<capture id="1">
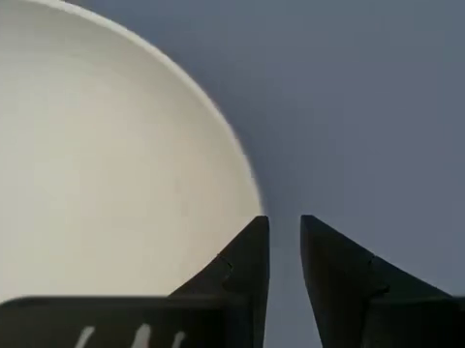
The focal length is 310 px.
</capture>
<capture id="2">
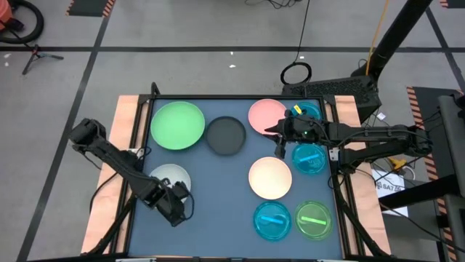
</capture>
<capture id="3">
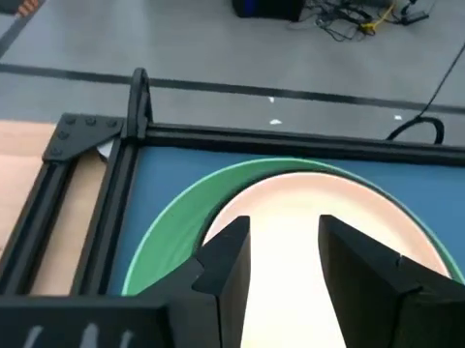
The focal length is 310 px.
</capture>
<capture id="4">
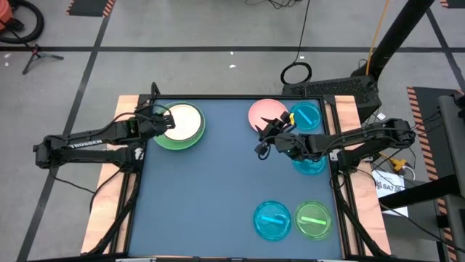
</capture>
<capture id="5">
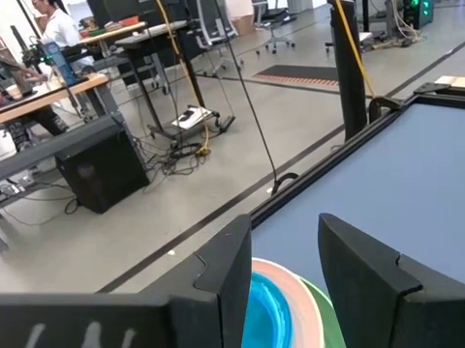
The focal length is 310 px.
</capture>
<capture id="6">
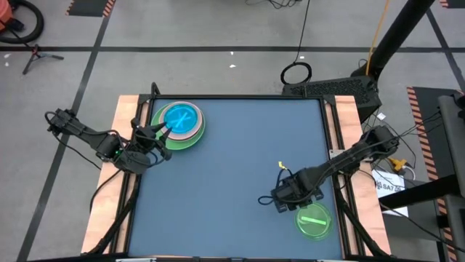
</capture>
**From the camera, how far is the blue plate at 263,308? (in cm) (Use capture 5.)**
31.8 cm from the camera.

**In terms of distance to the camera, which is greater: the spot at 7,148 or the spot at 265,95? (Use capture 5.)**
The spot at 265,95 is further away.

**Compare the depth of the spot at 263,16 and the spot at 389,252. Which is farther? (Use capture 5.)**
The spot at 263,16, by depth.

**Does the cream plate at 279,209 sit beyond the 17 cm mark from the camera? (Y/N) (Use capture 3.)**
Y.

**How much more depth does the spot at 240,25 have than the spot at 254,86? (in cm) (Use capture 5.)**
About 139.9 cm.

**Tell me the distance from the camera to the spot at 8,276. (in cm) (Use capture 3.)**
Estimated at 23.5 cm.

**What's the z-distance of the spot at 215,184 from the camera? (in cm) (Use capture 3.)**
26.4 cm, roughly.

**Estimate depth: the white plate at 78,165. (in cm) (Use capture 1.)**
Around 14.7 cm.

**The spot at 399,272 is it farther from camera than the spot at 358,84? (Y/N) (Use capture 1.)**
N.

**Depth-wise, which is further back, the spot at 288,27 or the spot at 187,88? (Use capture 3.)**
The spot at 288,27 is more distant.

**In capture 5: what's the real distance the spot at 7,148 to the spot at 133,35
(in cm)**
Roughly 127.8 cm.

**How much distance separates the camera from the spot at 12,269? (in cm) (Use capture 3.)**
It's 23.9 cm away.

